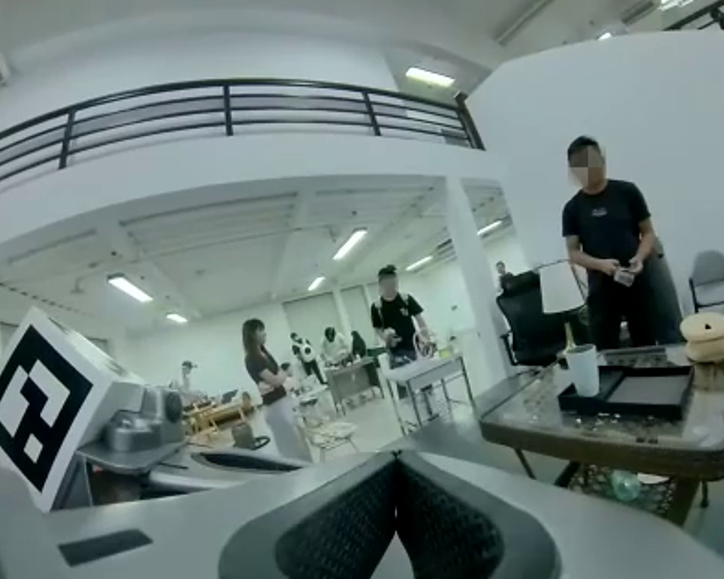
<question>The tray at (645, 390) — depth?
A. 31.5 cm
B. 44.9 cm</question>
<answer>B</answer>
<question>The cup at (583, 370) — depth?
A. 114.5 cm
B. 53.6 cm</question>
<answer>B</answer>
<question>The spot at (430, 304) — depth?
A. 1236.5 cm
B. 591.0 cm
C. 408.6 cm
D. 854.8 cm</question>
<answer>B</answer>
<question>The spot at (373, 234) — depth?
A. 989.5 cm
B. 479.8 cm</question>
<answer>B</answer>
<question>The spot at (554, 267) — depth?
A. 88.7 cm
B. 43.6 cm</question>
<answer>A</answer>
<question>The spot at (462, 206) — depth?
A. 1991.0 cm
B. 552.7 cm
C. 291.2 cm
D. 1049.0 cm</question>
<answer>C</answer>
